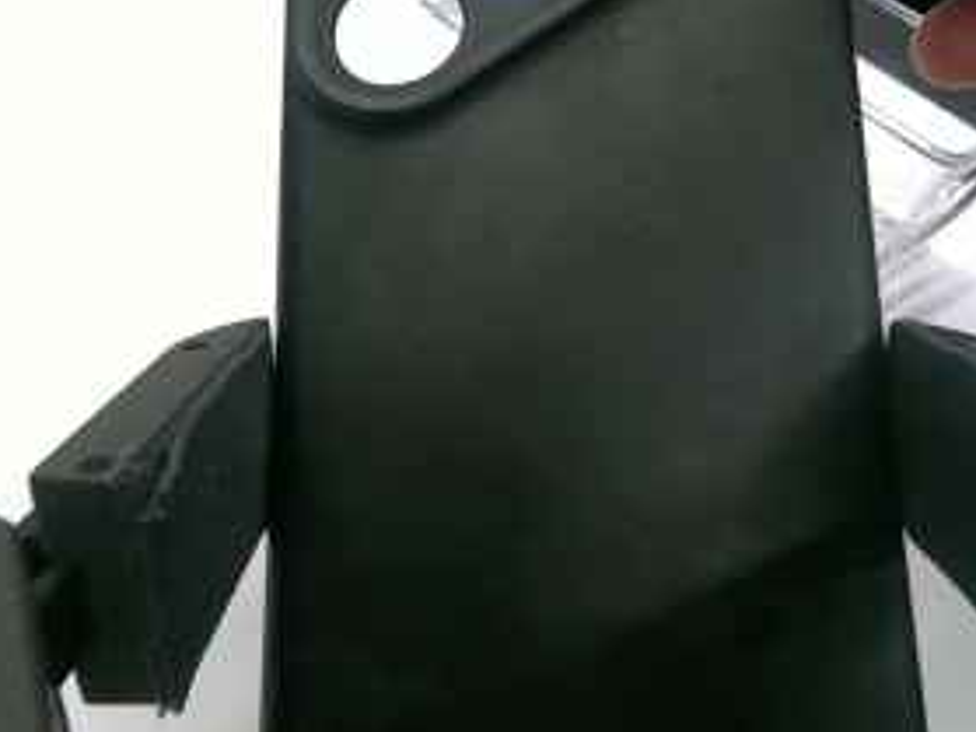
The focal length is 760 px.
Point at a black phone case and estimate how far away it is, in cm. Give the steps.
Pixel: (592, 586)
Endpoints: (278, 353), (883, 353)
Size in pixels = 883 - 278 = 605 px
Physical size ≈ 7.5 cm
Depth = focal length × physical size / size in pixels = 760 × 7.5 / 605 = 9.4 cm
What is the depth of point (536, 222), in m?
0.097
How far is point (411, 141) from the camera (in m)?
0.100
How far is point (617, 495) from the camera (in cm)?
9.1
